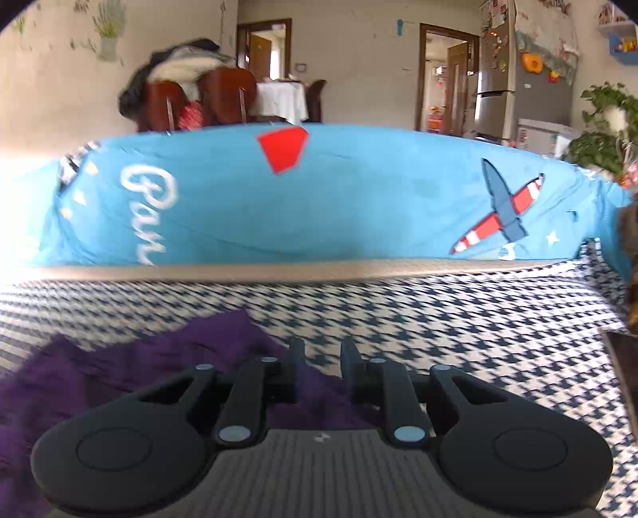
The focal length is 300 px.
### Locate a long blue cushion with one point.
[319, 207]

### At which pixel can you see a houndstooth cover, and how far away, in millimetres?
[459, 318], 275 millimeters

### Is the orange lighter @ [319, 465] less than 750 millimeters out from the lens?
I can't tell, because I don't see any orange lighter.

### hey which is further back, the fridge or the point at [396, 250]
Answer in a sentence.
Comparing how far the fridge and the point at [396, 250] are from the camera, the farther is the fridge.

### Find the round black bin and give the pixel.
I can't answer that: there isn't a round black bin in the photo.

